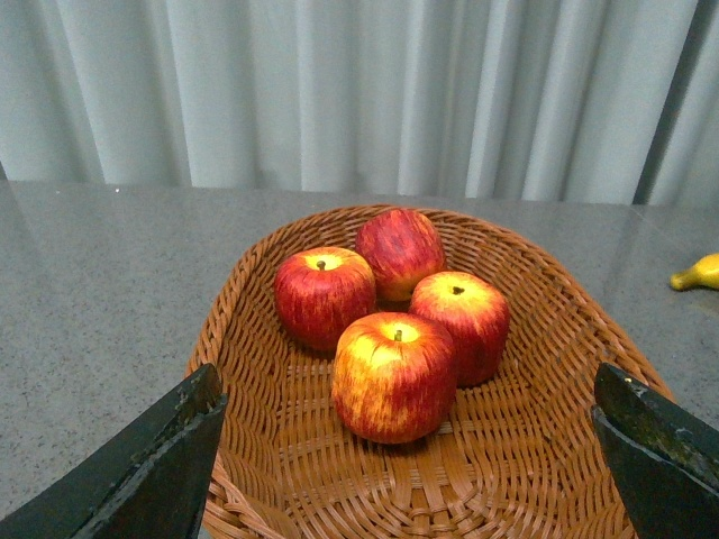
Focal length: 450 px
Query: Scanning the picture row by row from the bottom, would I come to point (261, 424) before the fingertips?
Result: Yes.
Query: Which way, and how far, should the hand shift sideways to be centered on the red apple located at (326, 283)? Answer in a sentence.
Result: Taken left-right from the claw, the red apple located at (326, 283) is located 1.2 in to the left.
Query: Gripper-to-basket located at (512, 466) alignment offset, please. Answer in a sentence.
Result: The gripper is lined up with the basket located at (512, 466) once it moves 3.0 in to the right and 5.6 in down.
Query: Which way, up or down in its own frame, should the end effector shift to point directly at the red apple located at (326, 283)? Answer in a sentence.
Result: In the gripper's frame, the vertical direction toward the red apple located at (326, 283) is down.
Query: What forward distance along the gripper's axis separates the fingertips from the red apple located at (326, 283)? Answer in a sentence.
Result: The gripper's remaining advance to be level with the red apple located at (326, 283) is 6.8 in.
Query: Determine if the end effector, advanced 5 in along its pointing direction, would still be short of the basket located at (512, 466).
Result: no
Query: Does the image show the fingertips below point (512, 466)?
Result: No.
